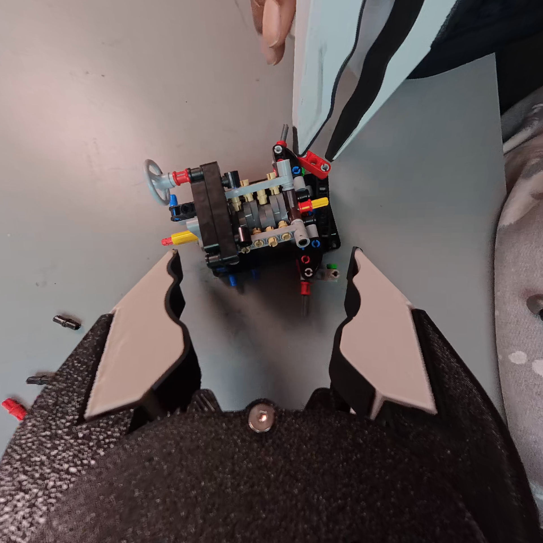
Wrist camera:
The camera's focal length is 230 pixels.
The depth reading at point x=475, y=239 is 16.5 cm.
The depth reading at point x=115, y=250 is 16.1 cm.
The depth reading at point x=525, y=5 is 16.6 cm.
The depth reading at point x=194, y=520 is 3.8 cm.
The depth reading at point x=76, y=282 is 15.8 cm.
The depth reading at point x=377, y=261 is 16.3 cm.
